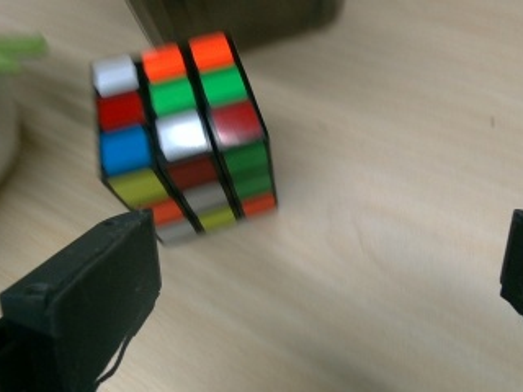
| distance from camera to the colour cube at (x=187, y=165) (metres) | 0.117 |
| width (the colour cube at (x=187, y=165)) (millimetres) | 54 |
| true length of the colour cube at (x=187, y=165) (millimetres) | 76 |
